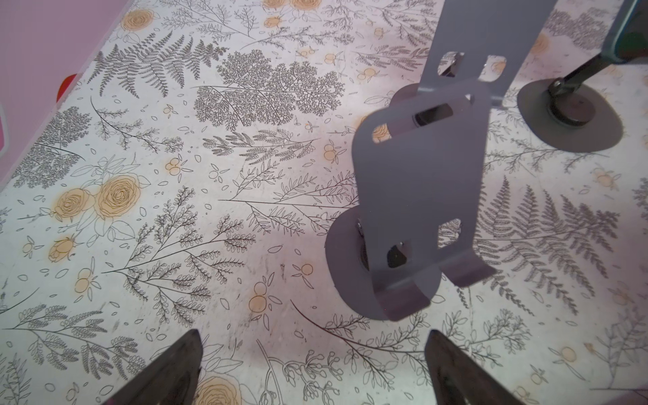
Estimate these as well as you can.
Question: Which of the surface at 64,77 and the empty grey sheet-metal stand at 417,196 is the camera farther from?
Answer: the surface at 64,77

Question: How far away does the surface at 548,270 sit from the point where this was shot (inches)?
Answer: around 6.5 inches

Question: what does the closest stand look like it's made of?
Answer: grey painted metal, by the look of it

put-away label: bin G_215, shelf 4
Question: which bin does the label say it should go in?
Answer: bin G_215

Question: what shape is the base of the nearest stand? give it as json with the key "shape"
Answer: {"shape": "round"}

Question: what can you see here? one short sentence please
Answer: there are some grey stands on a patterned cloth, a pinkish thing at the left edge and dark gripper tips at the bottom.

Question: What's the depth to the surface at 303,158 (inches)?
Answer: around 8.2 inches

